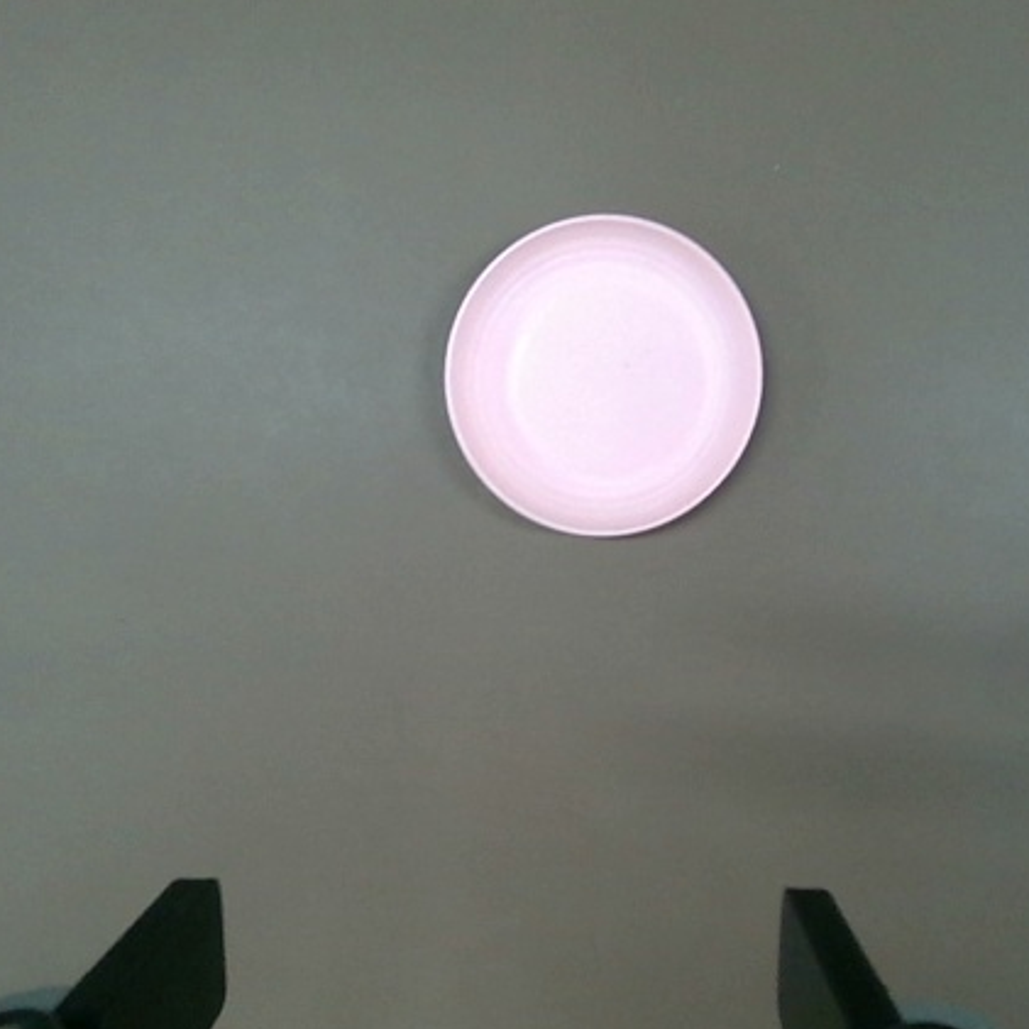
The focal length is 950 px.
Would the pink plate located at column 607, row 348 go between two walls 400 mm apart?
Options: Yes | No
Yes
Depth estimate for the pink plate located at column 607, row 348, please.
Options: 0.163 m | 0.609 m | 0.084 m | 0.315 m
0.609 m
